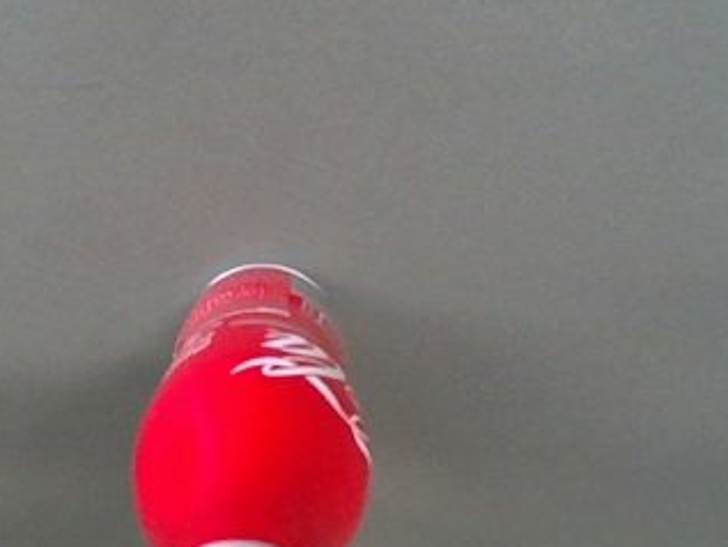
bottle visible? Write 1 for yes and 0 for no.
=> 1
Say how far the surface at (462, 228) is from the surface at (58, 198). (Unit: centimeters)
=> 12.8
